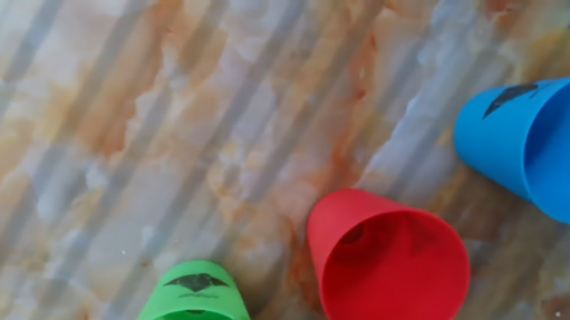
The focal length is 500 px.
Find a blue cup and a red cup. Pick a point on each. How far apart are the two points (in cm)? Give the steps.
Blue cup: at (541, 132), depth ≈ 32.0 cm
Red cup: at (389, 255), depth ≈ 31.9 cm
Gap in the image plane ≈ 12.4 cm
Depth gap = 32.0 - 31.9 = 0.1 cm
Straight-line distance = √(gap in the image plane² + depth gap²) = √(12.4² + 0.1²) = 12.4 cm
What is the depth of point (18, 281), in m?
0.317
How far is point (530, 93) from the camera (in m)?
0.256
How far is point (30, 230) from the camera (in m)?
0.311
